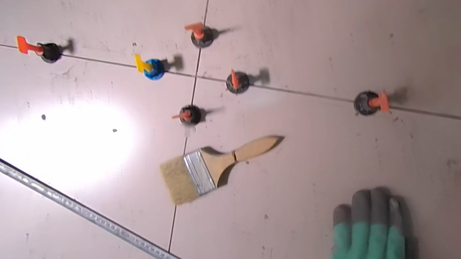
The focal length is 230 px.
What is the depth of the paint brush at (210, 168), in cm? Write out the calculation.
Opposite edges: (165, 186), (283, 138)
Physical span across the line of sight ≈ 19.4 cm
Span in the image = √((283 − 165)² + (186 − 138)²) = 127 px
Distance = focal length × physical span / span in the image = 230 × 19.4 / 127 = 35.1 cm
